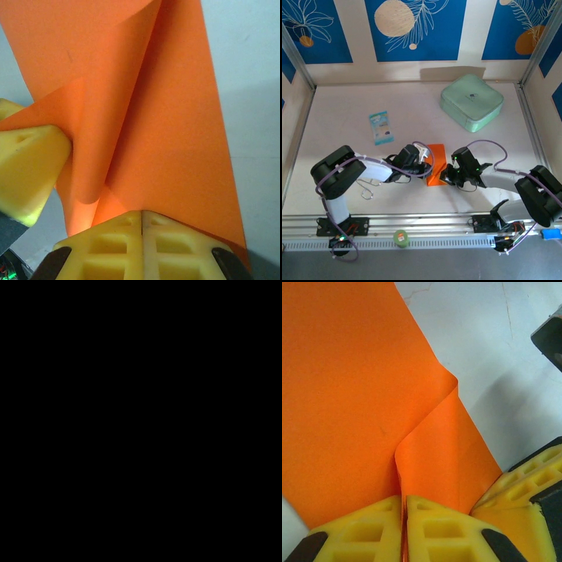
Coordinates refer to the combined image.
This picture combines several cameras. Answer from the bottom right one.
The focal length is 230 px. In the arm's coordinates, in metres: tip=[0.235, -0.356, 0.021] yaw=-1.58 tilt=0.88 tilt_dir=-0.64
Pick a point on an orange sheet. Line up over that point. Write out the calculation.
Orange sheet: pixel (330, 387)
Going straight down, the gripper lands at: (395, 505)
Gap right in the picture ~ -0.031 m
Gap up in the picture ~ 0.046 m
Picture right, in the arm's axes = (cos(yaw), sin(yaw)) = (cos(-1.58), sin(-1.58)) = (-0.009, -1.000)
Picture up, in the arm's axes = (-sin(yaw), cos(yaw)) = (1.000, -0.009)
Move = gap right * picture right + gap up * picture up = -0.031 * (-0.009, -1.000) + 0.046 * (1.000, -0.009) = (0.046, 0.031) m
Target = tip + move = (0.235, -0.356) + (0.046, 0.031) = (0.281, -0.325) m
Distance to move = sqrt(0.046**2 + 0.031**2) = 0.055 m
Lined up already (within 0.02 m)? 0.055 >= 0.02, so no
